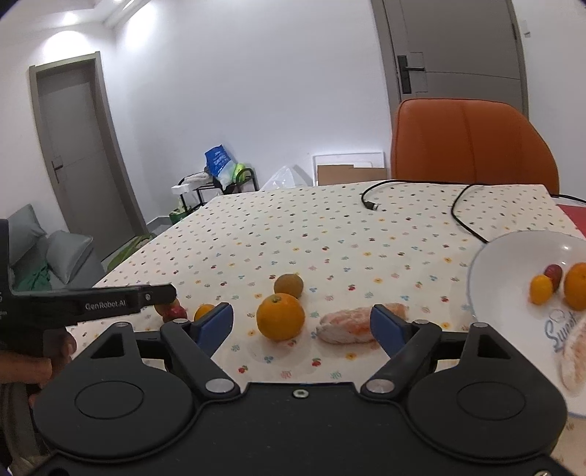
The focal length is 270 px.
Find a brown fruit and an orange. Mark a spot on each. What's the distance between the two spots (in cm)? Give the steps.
Brown fruit: pixel (289, 285), depth: about 24.9 cm
Orange: pixel (279, 314), depth: about 20.2 cm
Difference across the image: about 1.7 cm
Depth difference = 24.9 - 20.2 = 4.7 cm
Total distance = sqrt(difference across the image^2 + depth difference^2) = sqrt(1.7^2 + 4.7^2) = 5.0 cm
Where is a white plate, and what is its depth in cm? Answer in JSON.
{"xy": [501, 271], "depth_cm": 19.3}
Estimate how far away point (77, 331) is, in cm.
24.9
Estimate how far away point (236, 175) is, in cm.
182.6
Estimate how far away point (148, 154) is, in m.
2.260
